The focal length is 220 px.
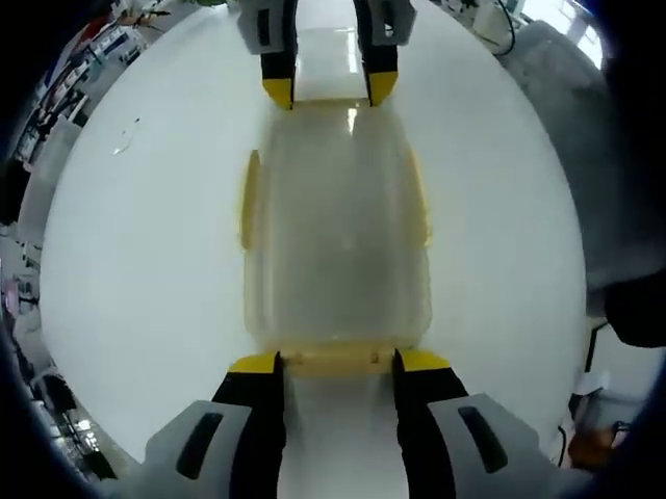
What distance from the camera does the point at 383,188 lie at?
141 mm

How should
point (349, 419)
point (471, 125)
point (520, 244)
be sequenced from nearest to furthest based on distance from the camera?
point (349, 419), point (520, 244), point (471, 125)

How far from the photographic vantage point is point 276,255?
0.430 ft

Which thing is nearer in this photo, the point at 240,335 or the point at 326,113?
the point at 240,335

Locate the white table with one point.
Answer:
(146, 260)

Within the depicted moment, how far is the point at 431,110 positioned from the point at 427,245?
13.0cm

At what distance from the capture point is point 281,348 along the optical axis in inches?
4.72

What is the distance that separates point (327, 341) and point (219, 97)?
255 mm

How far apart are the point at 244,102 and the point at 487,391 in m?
0.327

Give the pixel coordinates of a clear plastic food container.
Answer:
[338, 229]

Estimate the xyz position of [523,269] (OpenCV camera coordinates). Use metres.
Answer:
(0.147, 0.016, 0.130)

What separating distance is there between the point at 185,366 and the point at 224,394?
0.096 metres

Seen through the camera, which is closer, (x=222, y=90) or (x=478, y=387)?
(x=478, y=387)

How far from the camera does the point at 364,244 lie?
0.133 m

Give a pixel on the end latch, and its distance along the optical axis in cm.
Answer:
(335,361), 10.8 cm

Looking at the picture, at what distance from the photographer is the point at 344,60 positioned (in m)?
0.177

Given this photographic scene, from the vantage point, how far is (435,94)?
16.6cm

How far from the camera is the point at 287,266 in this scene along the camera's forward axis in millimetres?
130

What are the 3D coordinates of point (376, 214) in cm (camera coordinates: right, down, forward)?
(2.3, -2.2, 13.7)

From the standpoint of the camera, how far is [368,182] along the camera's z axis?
14.2 cm
